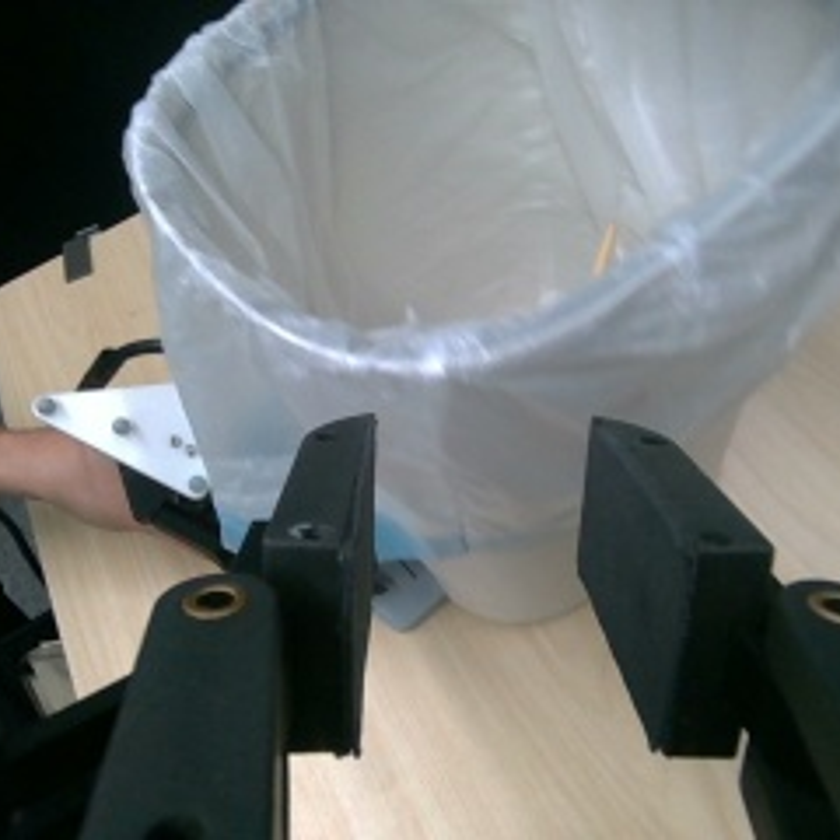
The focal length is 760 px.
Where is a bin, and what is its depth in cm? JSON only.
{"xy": [523, 211], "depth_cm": 39.3}
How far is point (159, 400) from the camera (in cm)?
29.5
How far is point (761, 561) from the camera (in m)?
0.07
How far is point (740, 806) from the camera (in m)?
0.32
